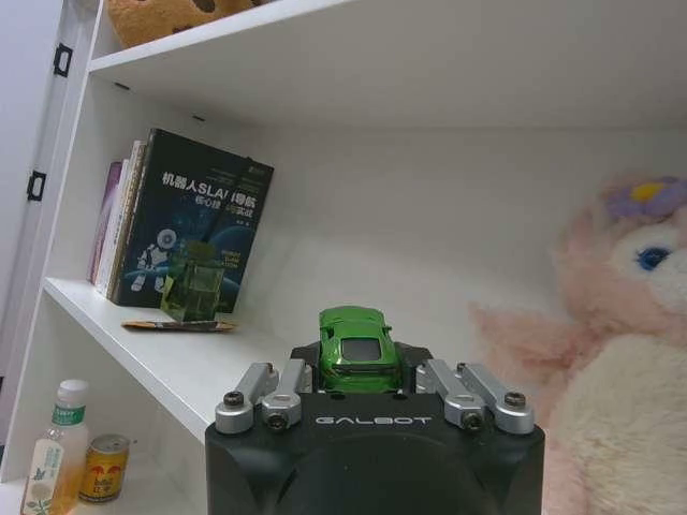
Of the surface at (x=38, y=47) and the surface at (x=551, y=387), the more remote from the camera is the surface at (x=38, y=47).
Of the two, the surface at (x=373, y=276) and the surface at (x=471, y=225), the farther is the surface at (x=373, y=276).
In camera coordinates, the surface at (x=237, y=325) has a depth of 0.649 m.
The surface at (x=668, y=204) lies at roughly 0.285 m from the camera.
